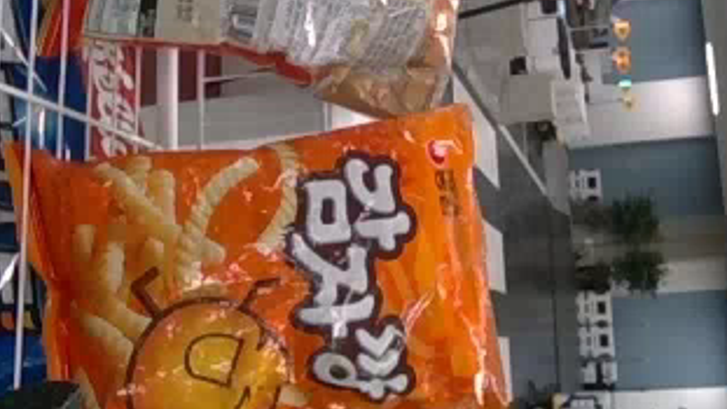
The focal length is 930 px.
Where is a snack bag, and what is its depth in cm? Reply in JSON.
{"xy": [298, 283], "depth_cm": 42.2}
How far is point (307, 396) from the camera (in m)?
0.43
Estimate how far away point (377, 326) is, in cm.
43.8
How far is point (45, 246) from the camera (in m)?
0.41
